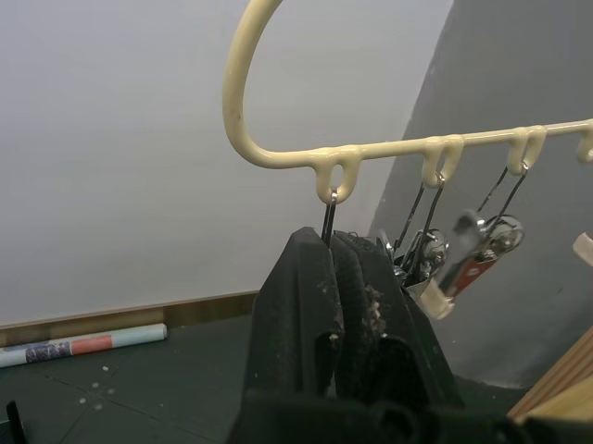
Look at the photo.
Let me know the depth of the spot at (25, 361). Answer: ~85.1 centimeters.
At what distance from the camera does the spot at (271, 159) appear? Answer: ~10.0 centimeters.
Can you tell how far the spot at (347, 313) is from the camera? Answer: ~7.1 centimeters.
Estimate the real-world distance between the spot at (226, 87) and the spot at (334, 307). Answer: ~5.6 centimeters.
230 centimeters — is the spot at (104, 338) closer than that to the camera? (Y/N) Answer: Y.
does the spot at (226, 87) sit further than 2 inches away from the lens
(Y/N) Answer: Y.
